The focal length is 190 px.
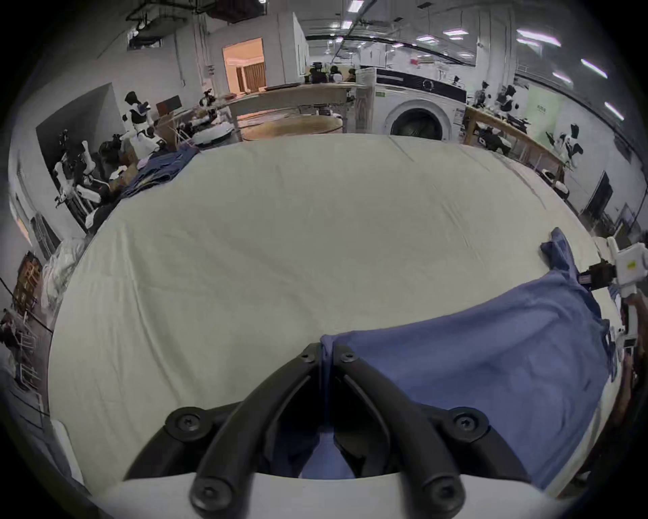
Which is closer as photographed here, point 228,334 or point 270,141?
point 228,334

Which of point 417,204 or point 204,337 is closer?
point 204,337

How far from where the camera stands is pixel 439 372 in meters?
0.120

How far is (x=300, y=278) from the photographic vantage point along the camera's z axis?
0.213 metres

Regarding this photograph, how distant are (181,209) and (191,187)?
3.87 inches

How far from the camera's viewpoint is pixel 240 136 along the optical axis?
113.3 centimetres

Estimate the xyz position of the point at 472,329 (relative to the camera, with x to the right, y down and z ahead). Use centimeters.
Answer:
(13.7, 6.5, 13.6)

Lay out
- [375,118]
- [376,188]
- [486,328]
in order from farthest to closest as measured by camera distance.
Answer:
1. [375,118]
2. [376,188]
3. [486,328]

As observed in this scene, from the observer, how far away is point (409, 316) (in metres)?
0.181

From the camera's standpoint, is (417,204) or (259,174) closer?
(417,204)

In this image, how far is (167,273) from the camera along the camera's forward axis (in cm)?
21.8

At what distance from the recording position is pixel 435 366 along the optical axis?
0.403 feet

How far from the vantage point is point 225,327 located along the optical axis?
17.6 cm

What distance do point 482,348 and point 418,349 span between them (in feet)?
0.226

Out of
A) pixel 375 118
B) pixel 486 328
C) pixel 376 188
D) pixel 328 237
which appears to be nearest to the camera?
pixel 486 328

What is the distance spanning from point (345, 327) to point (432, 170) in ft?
1.402

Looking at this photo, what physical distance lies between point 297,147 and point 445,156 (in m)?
0.448

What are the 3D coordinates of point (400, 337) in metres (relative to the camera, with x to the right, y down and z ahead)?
(0.062, 0.063, 0.141)

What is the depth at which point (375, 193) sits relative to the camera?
0.315 metres

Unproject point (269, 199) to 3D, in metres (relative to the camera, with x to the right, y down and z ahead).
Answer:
(-0.095, -0.104, 0.312)

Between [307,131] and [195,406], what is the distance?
134.9 centimetres

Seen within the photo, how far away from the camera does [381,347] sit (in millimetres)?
137

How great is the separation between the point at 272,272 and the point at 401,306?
0.149 m
